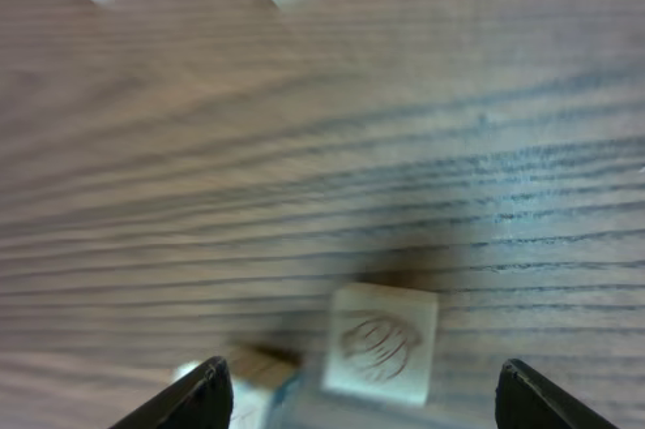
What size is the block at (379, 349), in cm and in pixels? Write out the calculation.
True span: about 4.0 cm
Edge pixels: (373, 398), (388, 287)
Span in the image = sqrt((388 - 373)^2 + (398 - 287)^2) = 112 px
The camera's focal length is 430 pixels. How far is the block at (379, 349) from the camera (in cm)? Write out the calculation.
Depth = focal length * true span / span in the image = 430 * 4.0 / 112 = 15.4 cm
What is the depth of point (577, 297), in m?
0.14
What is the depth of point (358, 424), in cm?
15.0
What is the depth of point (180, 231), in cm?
16.6
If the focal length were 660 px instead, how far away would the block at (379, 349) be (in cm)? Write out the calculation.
Depth = focal length * true span / span in the image = 660 * 4.0 / 112 = 23.6 cm
